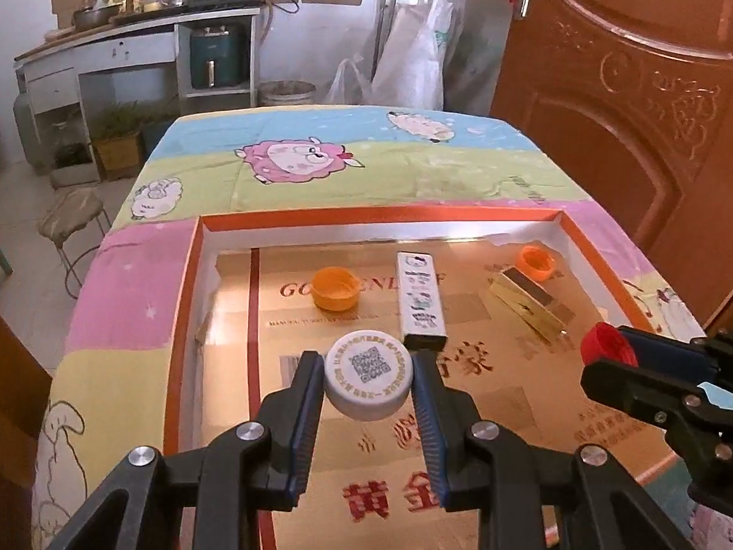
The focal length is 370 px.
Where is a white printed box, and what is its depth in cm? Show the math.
Location: (418, 306)
Edges: (399, 303), (440, 299)
Size in the image = sqrt((440 - 399)^2 + (303 - 299)^2) = 41 px
Real size ≈ 2.6 cm
Distance = focal length * real size / size in the image = 370 * 2.6 / 41 = 23.5 cm
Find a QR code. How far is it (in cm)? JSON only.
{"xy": [369, 372], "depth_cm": 11.5}
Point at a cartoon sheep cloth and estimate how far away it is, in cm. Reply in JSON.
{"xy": [312, 161], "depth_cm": 37.2}
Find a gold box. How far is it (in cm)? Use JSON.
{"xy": [531, 309], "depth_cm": 22.4}
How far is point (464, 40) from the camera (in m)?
1.344
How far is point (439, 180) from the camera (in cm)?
36.8
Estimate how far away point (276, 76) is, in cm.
169.5
